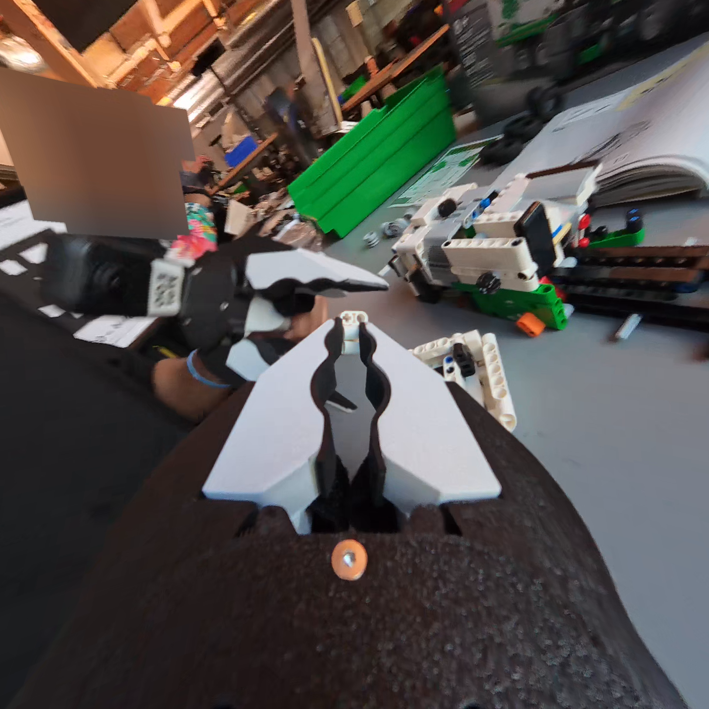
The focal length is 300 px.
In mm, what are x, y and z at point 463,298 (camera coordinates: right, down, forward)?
(91, -46, 247)

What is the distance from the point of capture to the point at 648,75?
0.30m

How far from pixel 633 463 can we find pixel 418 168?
53.9 cm

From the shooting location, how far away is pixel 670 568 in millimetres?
101

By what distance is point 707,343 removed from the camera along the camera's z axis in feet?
0.44

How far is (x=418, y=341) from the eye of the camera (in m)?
0.25

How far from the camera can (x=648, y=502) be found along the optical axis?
11.4 centimetres

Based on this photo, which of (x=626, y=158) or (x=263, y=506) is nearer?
(x=263, y=506)

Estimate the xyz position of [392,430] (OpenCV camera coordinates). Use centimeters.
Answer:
(1.0, 2.0, 7.8)

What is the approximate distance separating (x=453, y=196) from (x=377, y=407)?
0.643ft

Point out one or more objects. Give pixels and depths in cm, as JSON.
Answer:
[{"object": "open book", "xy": [621, 153], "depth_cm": 21.1}, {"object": "green bin", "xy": [376, 168], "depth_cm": 49.0}]

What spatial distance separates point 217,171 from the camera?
2454 millimetres

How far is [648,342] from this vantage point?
0.486ft

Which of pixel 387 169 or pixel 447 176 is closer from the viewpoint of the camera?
pixel 447 176

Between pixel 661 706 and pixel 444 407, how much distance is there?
57mm

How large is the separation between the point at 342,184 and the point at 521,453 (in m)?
0.51

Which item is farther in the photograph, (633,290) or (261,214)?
(261,214)

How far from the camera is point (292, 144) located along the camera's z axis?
1.37 metres
